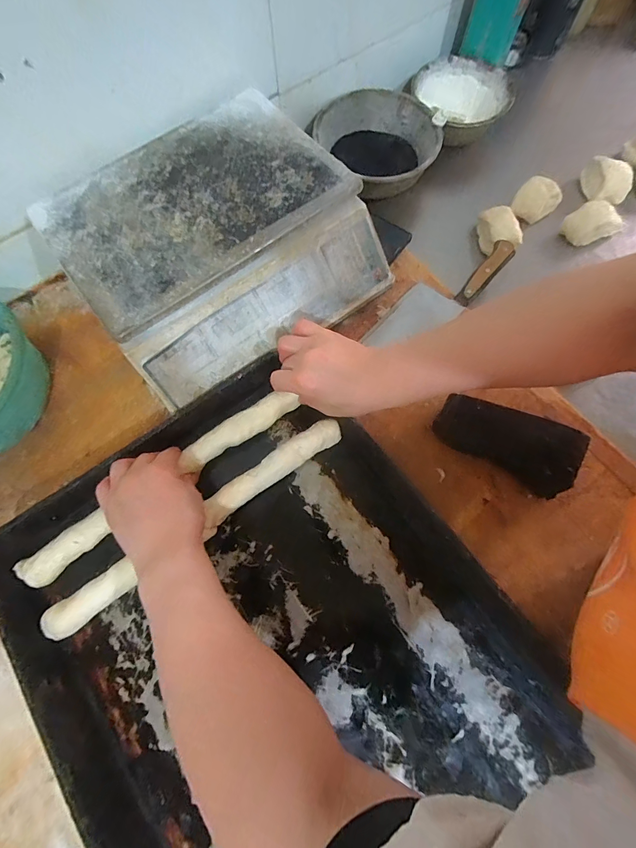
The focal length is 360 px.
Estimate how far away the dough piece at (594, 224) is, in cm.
56.7
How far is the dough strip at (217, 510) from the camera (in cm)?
40.6
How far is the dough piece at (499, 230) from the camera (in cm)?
56.5
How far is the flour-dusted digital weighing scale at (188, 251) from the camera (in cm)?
46.7
